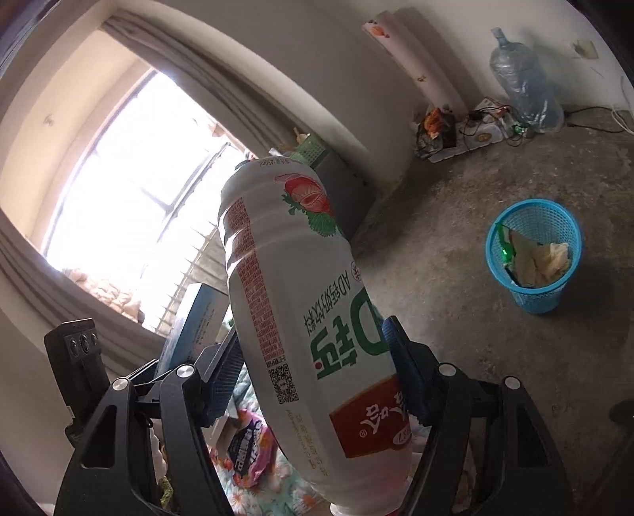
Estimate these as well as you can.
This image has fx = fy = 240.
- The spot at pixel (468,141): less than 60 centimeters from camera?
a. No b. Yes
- a
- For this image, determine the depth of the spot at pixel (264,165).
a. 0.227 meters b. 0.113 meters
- b
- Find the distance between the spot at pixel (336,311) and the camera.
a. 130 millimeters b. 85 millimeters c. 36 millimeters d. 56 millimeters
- b
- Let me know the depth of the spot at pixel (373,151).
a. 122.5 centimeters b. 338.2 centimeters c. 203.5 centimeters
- a
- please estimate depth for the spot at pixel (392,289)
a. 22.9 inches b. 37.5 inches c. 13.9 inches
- b
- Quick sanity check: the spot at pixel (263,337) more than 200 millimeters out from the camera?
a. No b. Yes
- a
